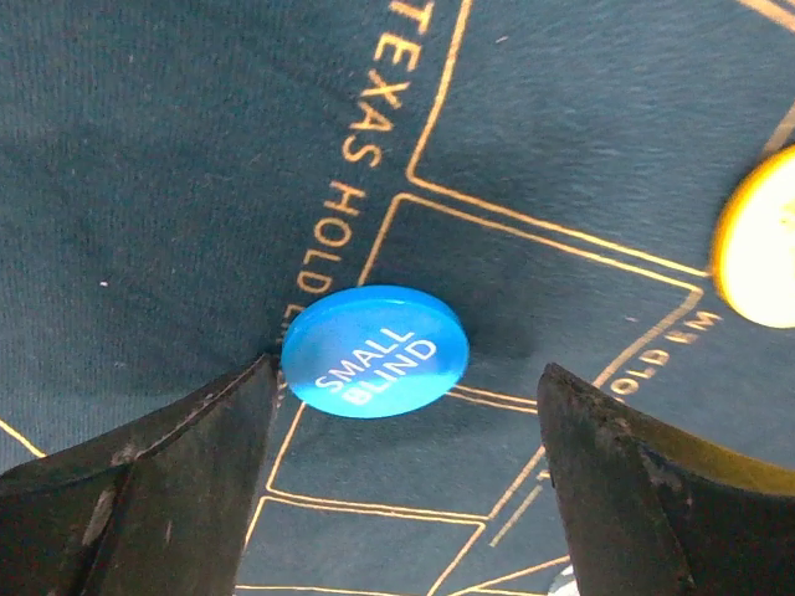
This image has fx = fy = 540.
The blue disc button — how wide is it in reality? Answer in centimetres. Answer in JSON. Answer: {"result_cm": 4.9}
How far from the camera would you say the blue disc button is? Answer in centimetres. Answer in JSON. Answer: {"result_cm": 13.9}
